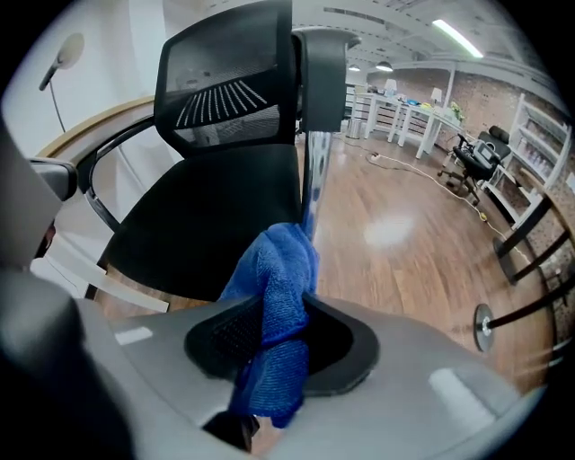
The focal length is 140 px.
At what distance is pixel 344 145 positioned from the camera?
5.381 feet

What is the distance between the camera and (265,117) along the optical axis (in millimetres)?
325

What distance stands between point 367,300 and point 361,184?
89.4cm

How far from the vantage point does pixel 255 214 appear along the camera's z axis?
22.8 cm

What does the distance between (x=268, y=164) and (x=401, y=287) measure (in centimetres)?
74.9

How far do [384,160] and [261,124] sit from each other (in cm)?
169.8

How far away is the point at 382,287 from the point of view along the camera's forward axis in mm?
504

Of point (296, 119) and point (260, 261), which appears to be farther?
point (296, 119)

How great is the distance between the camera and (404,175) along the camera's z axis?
111.6 centimetres

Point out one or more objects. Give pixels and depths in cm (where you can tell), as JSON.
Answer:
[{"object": "seat", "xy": [216, 225]}, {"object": "cloth", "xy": [275, 296], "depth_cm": 8.8}]

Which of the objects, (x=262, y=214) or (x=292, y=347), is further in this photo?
(x=262, y=214)

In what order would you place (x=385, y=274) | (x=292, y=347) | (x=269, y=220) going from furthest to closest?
(x=385, y=274) → (x=269, y=220) → (x=292, y=347)

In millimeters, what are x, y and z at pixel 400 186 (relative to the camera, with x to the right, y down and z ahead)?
(1045, -367, 991)

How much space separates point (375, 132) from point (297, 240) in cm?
350.9

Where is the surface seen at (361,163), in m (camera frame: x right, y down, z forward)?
(0.809, -0.666, 1.253)

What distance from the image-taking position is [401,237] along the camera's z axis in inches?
25.88

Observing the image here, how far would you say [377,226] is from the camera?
28.46 inches

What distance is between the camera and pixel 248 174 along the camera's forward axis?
0.31 m
